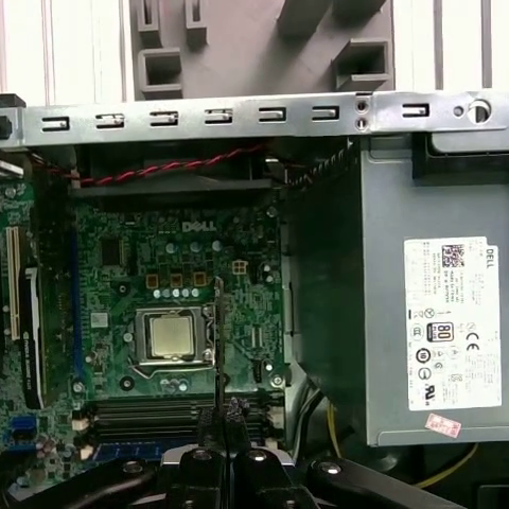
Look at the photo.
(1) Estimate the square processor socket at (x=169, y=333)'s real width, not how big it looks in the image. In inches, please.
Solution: 2.1 inches
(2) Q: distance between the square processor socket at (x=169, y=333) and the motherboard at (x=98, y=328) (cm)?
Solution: 5.7 centimeters
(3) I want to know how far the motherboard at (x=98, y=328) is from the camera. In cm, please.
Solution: 33.0 centimeters
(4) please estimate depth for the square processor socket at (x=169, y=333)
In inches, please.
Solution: 12.8 inches
